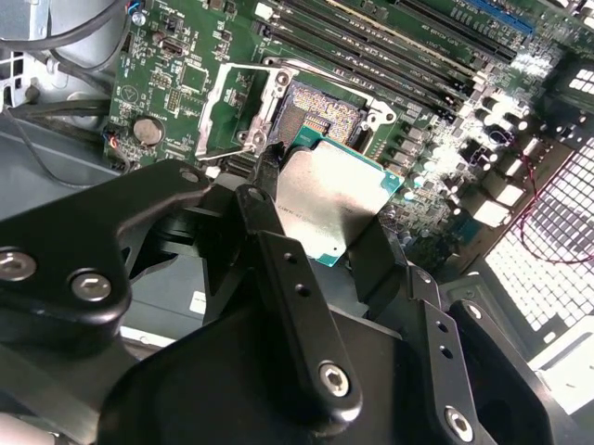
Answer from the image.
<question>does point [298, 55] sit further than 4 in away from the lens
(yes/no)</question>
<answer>Yes.</answer>
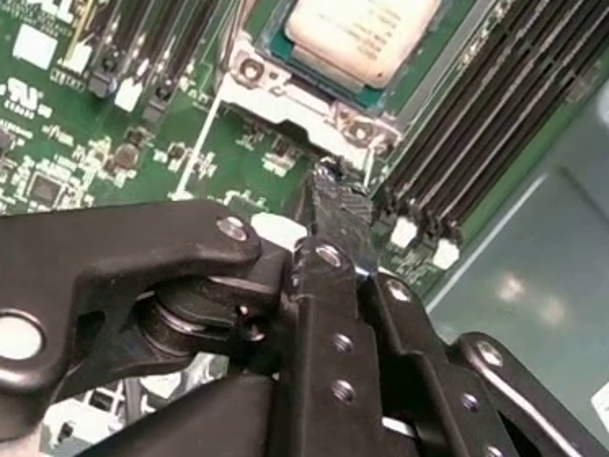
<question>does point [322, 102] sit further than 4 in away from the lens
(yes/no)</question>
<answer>Yes.</answer>
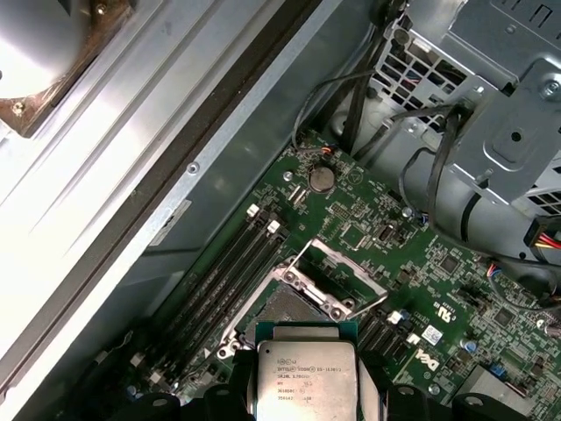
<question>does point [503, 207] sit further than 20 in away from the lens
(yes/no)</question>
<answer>No.</answer>
